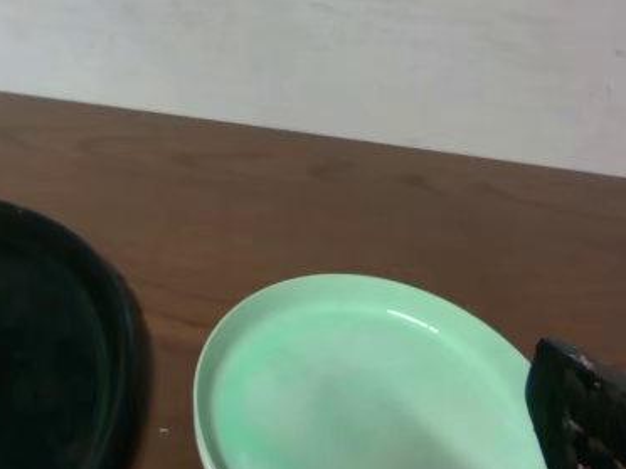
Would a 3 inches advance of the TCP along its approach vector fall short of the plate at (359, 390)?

yes

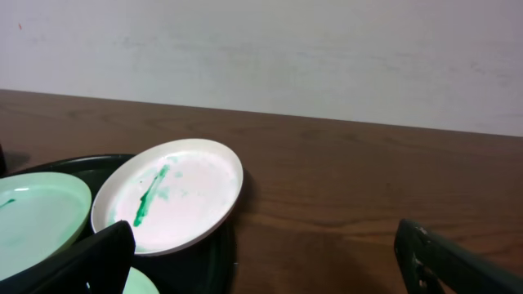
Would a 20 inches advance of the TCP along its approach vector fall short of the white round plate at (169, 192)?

no

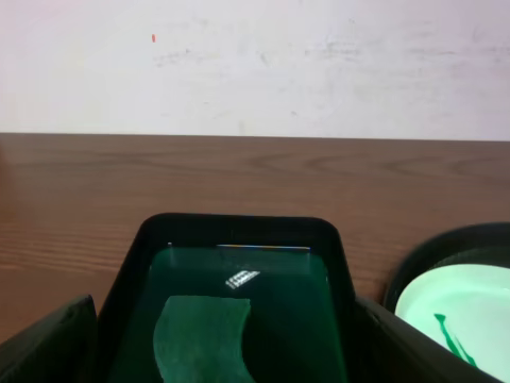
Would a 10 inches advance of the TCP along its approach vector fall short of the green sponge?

no

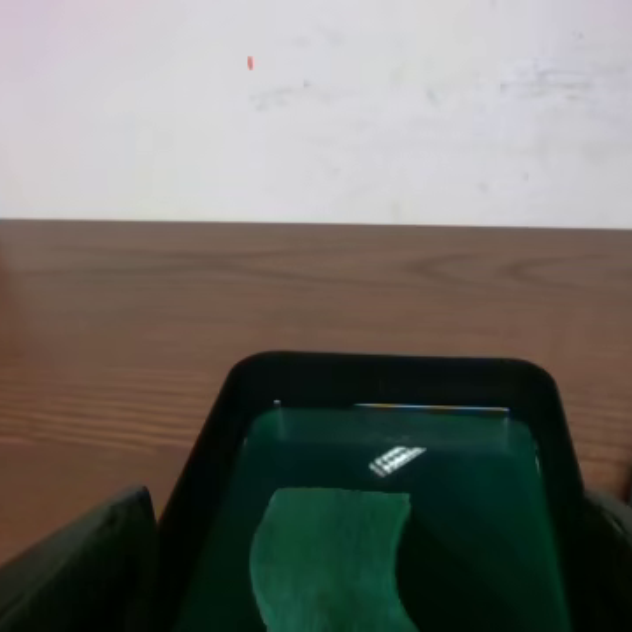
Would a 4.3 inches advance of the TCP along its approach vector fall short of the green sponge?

yes

